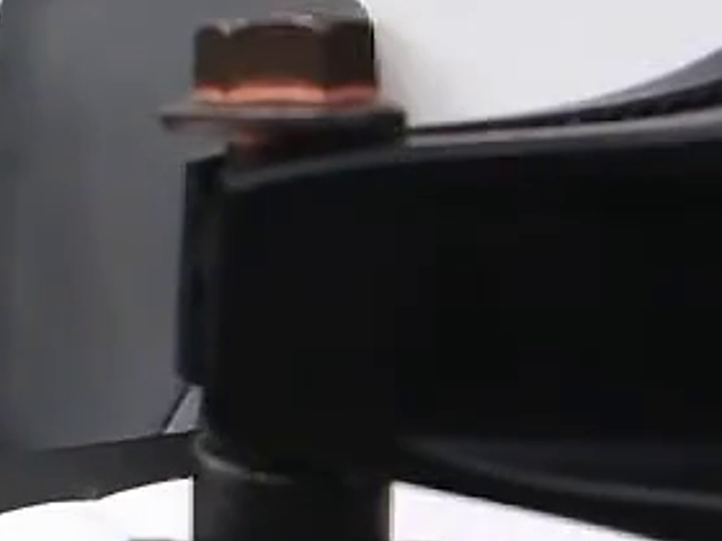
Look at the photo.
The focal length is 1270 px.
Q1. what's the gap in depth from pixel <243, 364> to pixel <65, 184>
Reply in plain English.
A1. Pixel <65, 184> is more remote from the camera than pixel <243, 364> by 38.8 in.

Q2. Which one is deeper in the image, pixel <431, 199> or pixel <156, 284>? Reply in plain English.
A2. Of pixel <156, 284> and pixel <431, 199>, the camera is farther from pixel <156, 284>.

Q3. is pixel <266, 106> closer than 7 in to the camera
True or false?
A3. true

